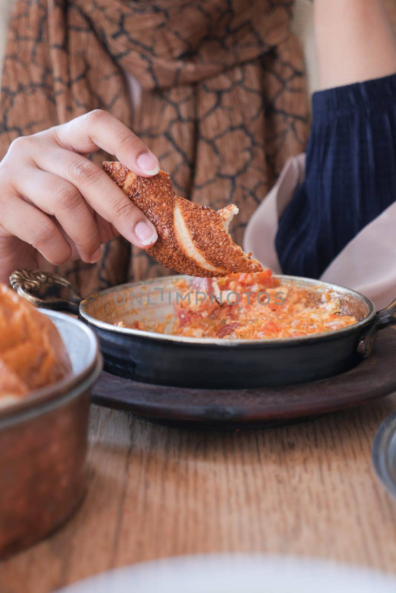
Query: Estimate the physical length of the piece of sesame simit from the picture.
Result: 0.105 meters
Query: Along the viewing direction, how far away is the menemen egg and tomato dish?
Result: 0.457 meters
Query: How wide should I open the fingers to get around the piece of sesame simit?
Result: 0.040 meters
Query: Estimate the physical length of the menemen egg and tomato dish from the picture.
Result: 0.145 meters
Query: How far is the pan handle at <48, 283> to the menemen egg and tomato dish at <250, 309>?
Result: 0.120 meters
Query: What's the depth of the piece of sesame simit in this frame?
Result: 0.429 meters
Query: Quick one: depth of the pan handle at <48, 283>?
Result: 0.444 meters
